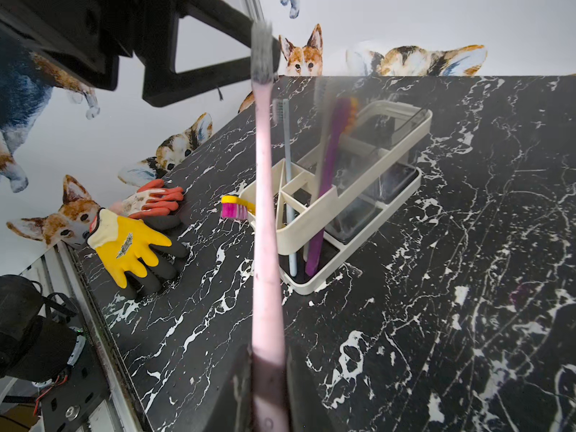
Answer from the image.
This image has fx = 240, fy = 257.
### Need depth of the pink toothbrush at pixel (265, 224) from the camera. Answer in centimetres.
Approximately 10.1 cm.

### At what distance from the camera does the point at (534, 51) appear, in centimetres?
It's about 44.5 cm away.

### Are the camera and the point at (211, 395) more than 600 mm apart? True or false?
false

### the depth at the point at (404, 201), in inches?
Close to 13.2 in.

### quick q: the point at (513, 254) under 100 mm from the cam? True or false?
false

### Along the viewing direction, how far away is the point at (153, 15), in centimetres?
Roughly 11.5 cm.

